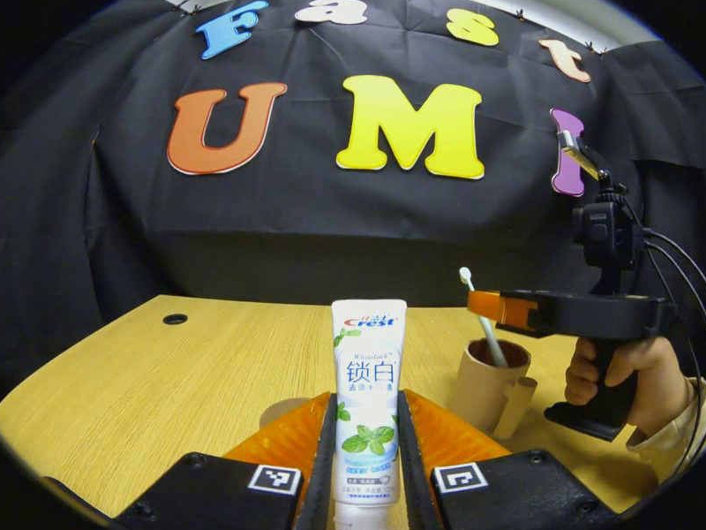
(1) Between the spot at x=251, y=332 and the spot at x=379, y=194, how far is it (centimeters)? Number only.
Solution: 41.5
(2) What's the camera's distance to the spot at x=487, y=253 (centimeters)? Number only.
Solution: 63.4
(3) Less than 97cm between the lens and the spot at x=251, y=332? Answer yes or no.
Solution: yes
(4) Report the depth value at the spot at x=322, y=87. (in centimeters) Number only.
Solution: 54.3
(5) Given 120cm, is the spot at x=491, y=88 nearer the camera than that? Answer yes or no.
Solution: yes
(6) How far away does the spot at x=379, y=194 sit from the point where this was shot (centimeters)? Number only.
Solution: 59.8
